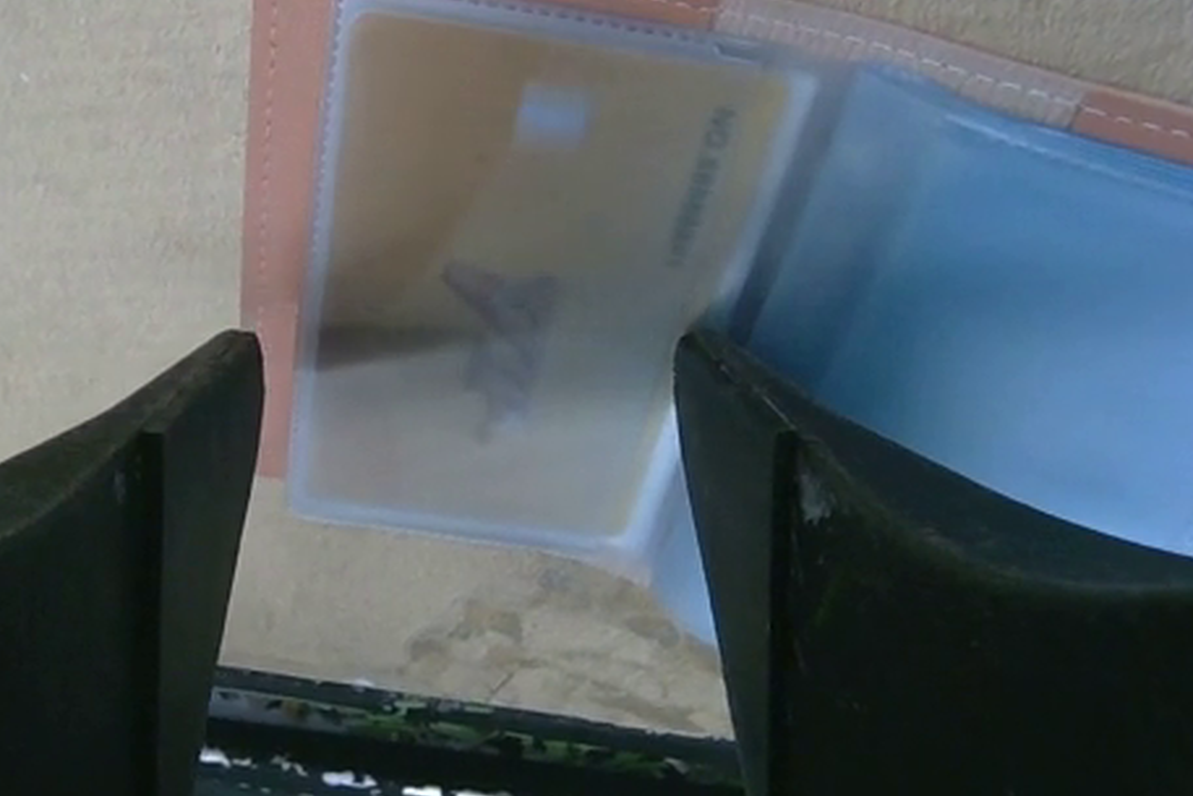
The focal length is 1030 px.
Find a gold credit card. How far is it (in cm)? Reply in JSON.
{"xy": [539, 199], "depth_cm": 14.5}
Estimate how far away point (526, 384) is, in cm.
16.3
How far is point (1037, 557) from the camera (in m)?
0.070
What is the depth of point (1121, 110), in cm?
11.9
